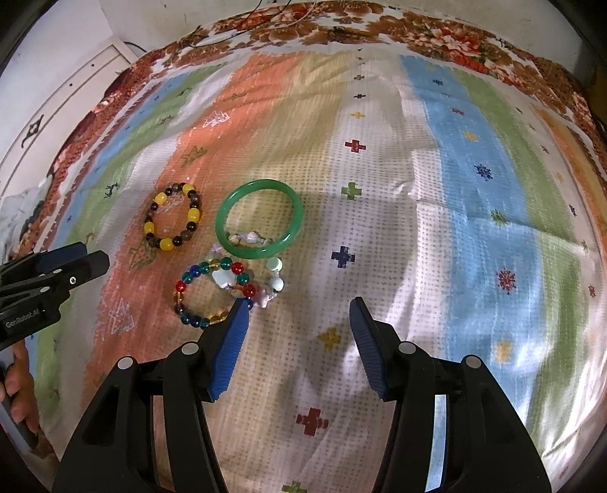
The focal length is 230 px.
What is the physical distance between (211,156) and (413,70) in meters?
0.38

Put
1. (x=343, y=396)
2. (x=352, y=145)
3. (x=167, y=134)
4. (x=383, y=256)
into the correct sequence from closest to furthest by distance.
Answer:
(x=343, y=396) < (x=383, y=256) < (x=352, y=145) < (x=167, y=134)

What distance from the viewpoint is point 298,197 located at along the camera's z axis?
0.606 feet

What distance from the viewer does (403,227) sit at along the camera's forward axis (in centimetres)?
16.4

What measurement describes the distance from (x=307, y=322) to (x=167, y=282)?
0.411 feet

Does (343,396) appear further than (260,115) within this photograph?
No

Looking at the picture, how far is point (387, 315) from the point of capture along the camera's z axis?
0.14 metres

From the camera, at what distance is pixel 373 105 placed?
237 mm

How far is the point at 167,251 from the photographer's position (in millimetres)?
192

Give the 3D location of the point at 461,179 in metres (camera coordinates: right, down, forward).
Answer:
(0.149, -0.065, 0.175)

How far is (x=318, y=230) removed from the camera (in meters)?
0.17

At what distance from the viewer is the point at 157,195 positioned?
0.22m

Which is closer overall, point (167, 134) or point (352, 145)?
point (352, 145)

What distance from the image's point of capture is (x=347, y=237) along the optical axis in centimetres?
16.9

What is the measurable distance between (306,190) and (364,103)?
6.22 inches

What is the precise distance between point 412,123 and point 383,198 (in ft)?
0.39

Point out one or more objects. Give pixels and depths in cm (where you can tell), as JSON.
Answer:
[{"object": "striped cloth", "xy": [436, 212], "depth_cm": 16.5}, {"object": "multicoloured glass bead bracelet", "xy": [213, 292]}, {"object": "green bangle", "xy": [259, 219]}, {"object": "yellow-and-brown bead bracelet", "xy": [173, 217]}, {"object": "white cabinet", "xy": [61, 90]}, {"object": "floral bedspread", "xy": [436, 27]}]

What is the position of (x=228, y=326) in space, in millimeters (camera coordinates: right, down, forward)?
(-30, 32, 89)
